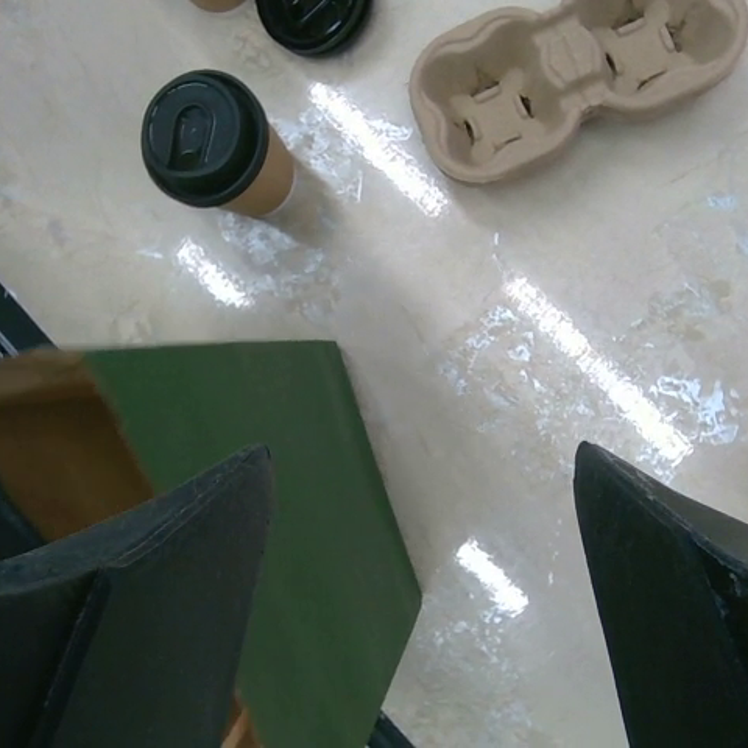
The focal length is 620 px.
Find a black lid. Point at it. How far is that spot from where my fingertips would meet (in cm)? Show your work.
Where the fingertips would meet: at (422, 457), depth ≈ 14.9 cm
Black lid: at (206, 133), depth ≈ 38.7 cm
Forward = object depth - fingertip depth = 38.7 - 14.9 = 23.8 cm
Right of the fingertips ≈ -14.0 cm
Down from the fingertips ≈ -17.7 cm
Total distance = sqrt(forward^2 + right^2 + down^2) = sqrt(23.8^2 + (-14.0)^2 + (-17.7)^2) = 32.8 cm
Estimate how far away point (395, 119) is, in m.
0.474
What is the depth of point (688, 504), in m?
0.104
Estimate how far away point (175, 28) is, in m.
0.501
